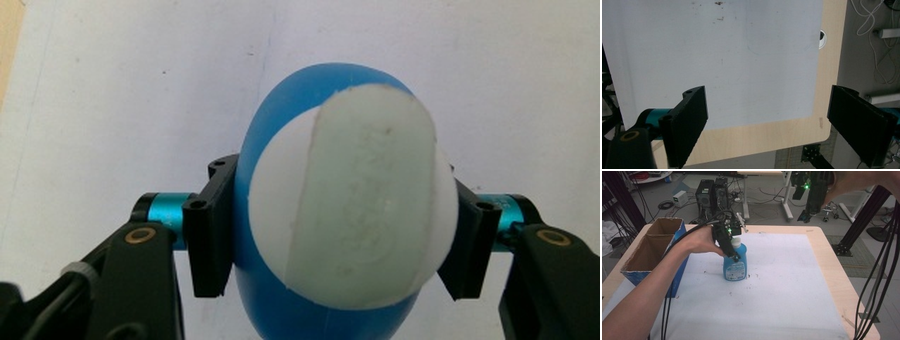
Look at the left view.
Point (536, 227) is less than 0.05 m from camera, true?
no

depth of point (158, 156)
242 mm

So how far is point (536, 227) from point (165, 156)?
236 mm

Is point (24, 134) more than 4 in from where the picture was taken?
yes

